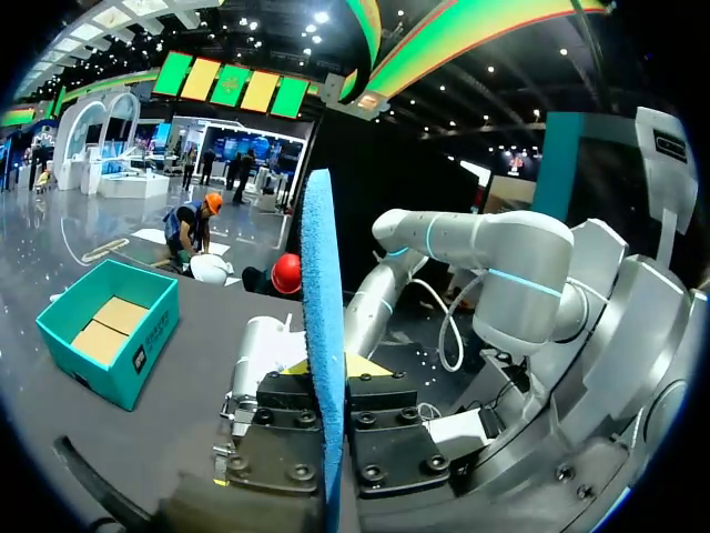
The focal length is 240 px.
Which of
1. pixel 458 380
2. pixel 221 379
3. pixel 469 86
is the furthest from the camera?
pixel 469 86

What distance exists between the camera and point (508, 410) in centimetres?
71.4

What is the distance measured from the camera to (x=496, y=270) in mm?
261

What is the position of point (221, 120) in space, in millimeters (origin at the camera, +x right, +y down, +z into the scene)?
(-3573, -4146, 5159)

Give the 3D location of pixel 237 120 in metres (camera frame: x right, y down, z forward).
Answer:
(-3.085, -4.136, 5.334)

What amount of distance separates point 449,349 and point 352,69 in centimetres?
692.2

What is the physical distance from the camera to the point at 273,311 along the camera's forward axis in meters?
0.821

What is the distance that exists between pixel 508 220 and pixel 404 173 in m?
2.071

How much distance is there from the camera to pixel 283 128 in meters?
5.727

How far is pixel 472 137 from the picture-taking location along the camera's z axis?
5986 millimetres

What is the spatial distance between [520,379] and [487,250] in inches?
38.30

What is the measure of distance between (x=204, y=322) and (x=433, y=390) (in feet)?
5.766

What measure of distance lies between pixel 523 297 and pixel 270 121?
7145mm

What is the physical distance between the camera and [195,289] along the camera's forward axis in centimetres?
76.2

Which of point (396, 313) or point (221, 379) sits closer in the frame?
point (221, 379)

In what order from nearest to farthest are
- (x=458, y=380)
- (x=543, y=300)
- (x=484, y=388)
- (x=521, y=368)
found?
1. (x=543, y=300)
2. (x=521, y=368)
3. (x=484, y=388)
4. (x=458, y=380)

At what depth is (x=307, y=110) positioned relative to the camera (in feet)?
18.897

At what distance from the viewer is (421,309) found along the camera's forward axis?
3014 mm

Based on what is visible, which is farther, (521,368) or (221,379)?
(521,368)

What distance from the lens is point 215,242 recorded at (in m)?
3.144

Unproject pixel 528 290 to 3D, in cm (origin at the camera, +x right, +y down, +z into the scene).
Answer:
(21.4, 3.1, 21.2)

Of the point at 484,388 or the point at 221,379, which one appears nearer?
the point at 221,379

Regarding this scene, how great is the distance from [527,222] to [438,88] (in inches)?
280.30
